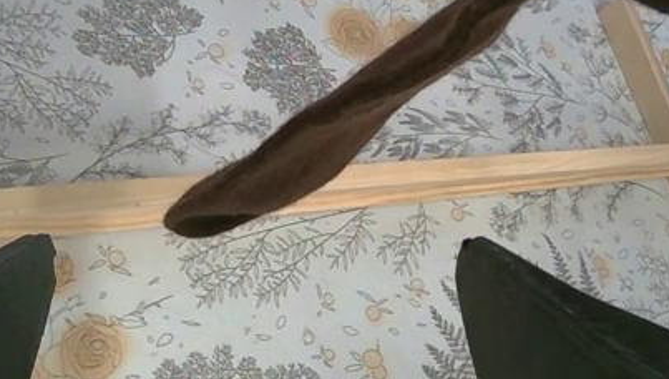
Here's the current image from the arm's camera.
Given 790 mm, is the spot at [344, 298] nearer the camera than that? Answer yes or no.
Yes
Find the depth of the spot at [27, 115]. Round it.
About 13 in
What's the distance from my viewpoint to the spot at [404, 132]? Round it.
About 17 in
